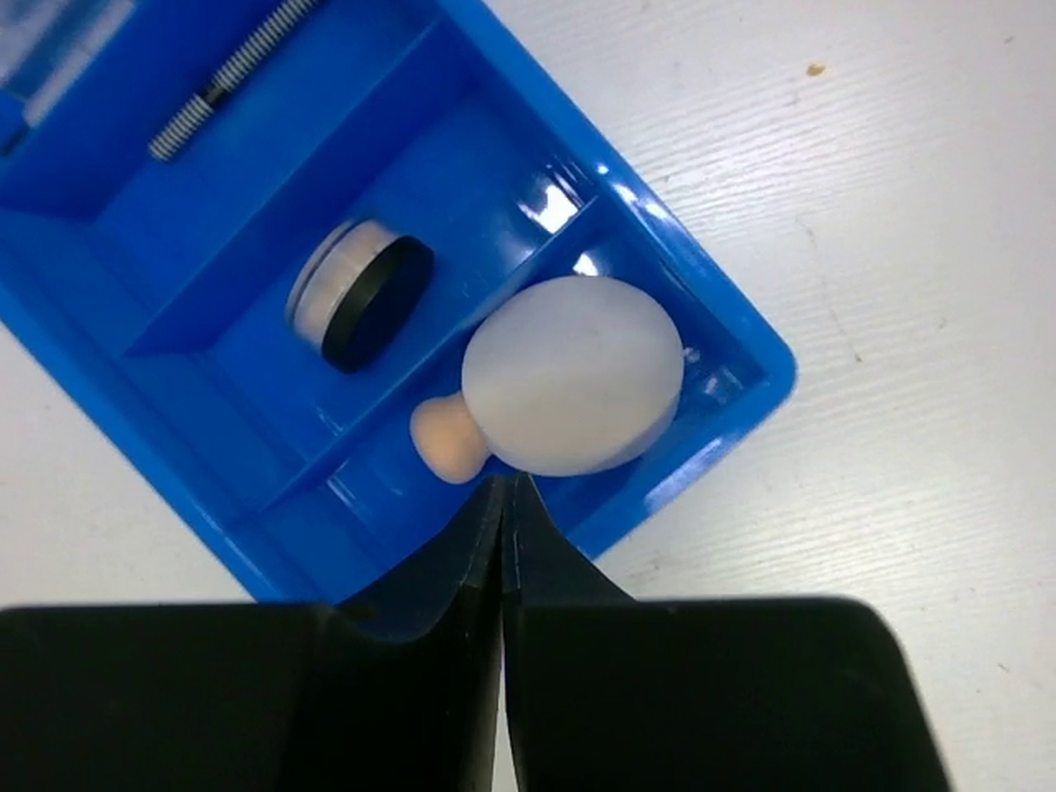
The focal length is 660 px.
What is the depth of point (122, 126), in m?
0.27
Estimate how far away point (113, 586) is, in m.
0.34
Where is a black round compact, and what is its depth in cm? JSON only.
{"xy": [372, 301], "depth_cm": 23.8}
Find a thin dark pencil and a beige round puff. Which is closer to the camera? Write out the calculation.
Thin dark pencil: at (233, 80), depth ≈ 28.3 cm
Beige round puff: at (573, 373), depth ≈ 23.3 cm
Depths: 23.3 < 28.3
Answer: beige round puff
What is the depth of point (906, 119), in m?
0.27
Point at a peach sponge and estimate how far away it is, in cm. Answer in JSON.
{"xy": [447, 439], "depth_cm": 26.6}
